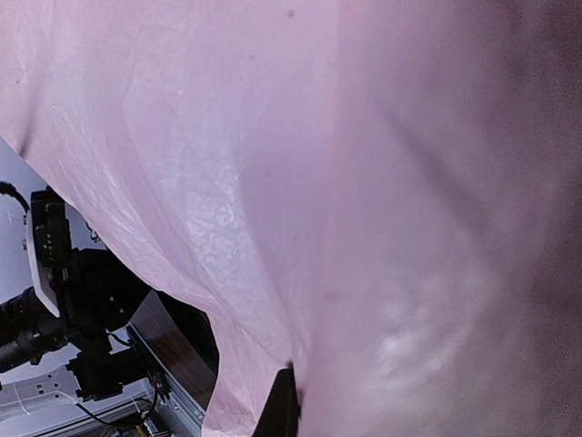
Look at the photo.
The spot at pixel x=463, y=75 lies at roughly 6.0 cm from the camera.
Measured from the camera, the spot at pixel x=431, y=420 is 7.4 cm away.
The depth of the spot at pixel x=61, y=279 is 18.4 cm.
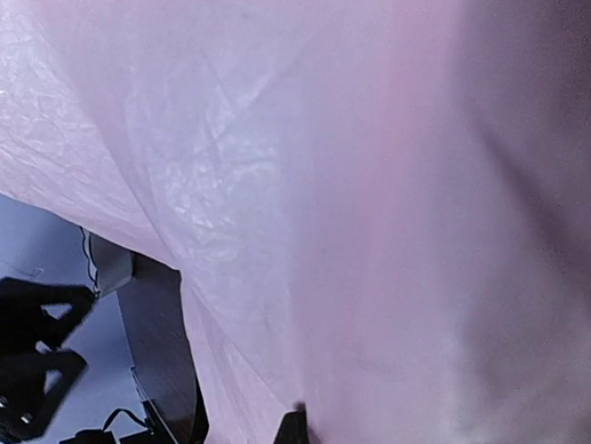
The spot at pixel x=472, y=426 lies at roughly 7.2 cm from the camera.
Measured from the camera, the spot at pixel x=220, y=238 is 10.6 cm away.
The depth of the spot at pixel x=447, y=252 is 7.1 cm.
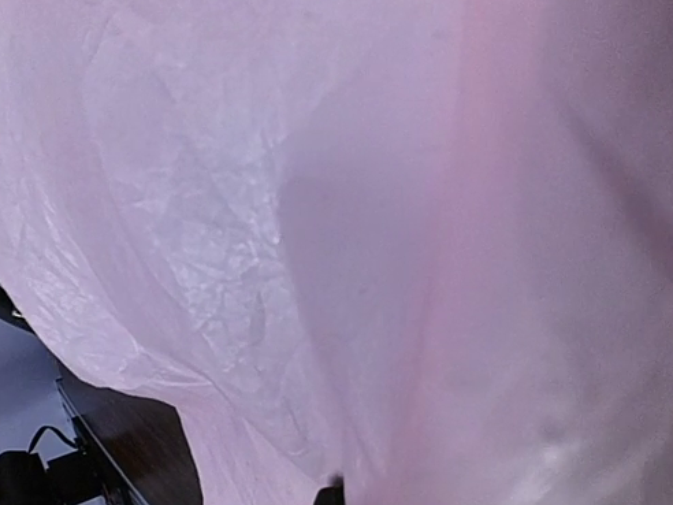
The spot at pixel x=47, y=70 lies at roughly 11.3 cm from the camera.
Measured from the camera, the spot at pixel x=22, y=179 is 12.6 cm away.
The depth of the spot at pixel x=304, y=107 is 8.6 cm.
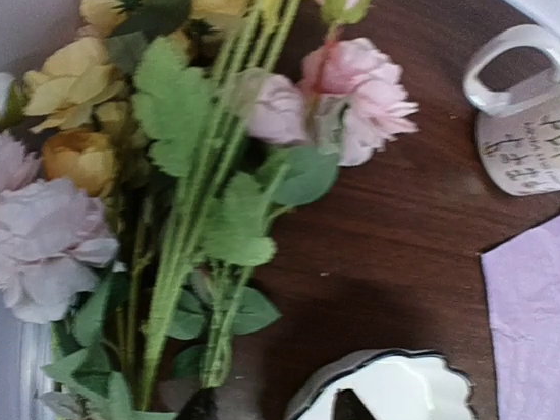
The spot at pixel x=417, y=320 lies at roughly 22.3 cm from the camera.
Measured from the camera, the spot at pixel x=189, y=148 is 14.7 cm away.
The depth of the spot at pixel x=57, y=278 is 12.5 cm.
